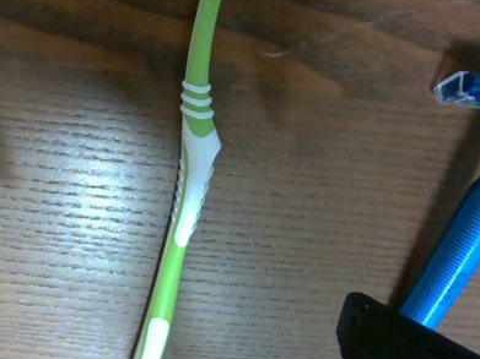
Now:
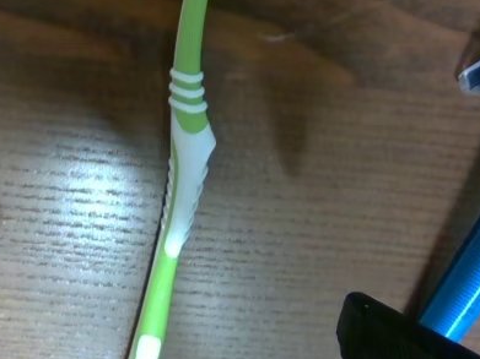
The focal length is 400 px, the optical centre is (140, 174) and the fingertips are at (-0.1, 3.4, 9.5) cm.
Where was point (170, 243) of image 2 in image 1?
[179, 235]
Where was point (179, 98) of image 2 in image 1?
[190, 106]
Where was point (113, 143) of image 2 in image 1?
[130, 145]
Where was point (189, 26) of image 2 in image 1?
[199, 44]
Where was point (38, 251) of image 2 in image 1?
[60, 242]
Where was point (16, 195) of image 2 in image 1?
[42, 190]
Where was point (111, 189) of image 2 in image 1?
[126, 185]
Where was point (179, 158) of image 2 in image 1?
[189, 159]
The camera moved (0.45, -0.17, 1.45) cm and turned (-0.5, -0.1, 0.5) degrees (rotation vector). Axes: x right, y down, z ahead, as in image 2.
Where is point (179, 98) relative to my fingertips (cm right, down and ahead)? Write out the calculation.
In image 1: (190, 106)
Lens distortion: small
With the camera's turn undone = (190, 106) rotated by (0.5, 0.1, -0.5) degrees = (190, 102)
Disparity in x = 190 - 179 = 11 px
Pixels from centre = 190 - 140 = 50 px
Depth = (focal length × move right - pixels from centre × move ahead) / disparity = (400 × 0.45 - 50 × 1.45) / 11 = (180 - 72.5) / 11 = 107.5 / 11 = 9.8 cm
Right of the camera = (x - centre x) × depth / focal length = (179 - 140) × 9.8 / 400 = 1.0 cm
Down from the camera = (y - centre y) × depth / focal length = (98 - 174) × 9.8 / 400 = -1.9 cm
Offset = (right, down, depth) - fingertips = (1.0, -1.9, 9.8) - (-0.1, 3.4, 9.5) = (1.1, -5.3, 0.3) cm
Is that point where the fingertips would close? no
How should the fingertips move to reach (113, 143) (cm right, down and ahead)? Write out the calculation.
In image 1: (130, 145)
Lens distortion: small
With the camera's turn undone = (130, 145) rotated by (0.5, 0.1, -0.5) degrees = (130, 142)
Disparity in x = 130 - 113 = 17 px
Pixels from centre = 130 - 140 = -10 px
Depth = (focal length × move right - pixels from centre × move ahead) / disparity = (400 × 0.45 - (-10) × 1.45) / 17 = (180 - (-14.5)) / 17 = 194.5 / 17 = 11.4 cm
Right of the camera = (x - centre x) × depth / focal length = (113 - 140) × 11.4 / 400 = -0.8 cm
Down from the camera = (y - centre y) × depth / focal length = (143 - 174) × 11.4 / 400 = -0.9 cm
Offset = (right, down, depth) - fingertips = (-0.8, -0.9, 11.4) - (-0.1, 3.4, 9.5) = (-0.7, -4.3, 1.9) cm
Is that point where the fingertips would close? no
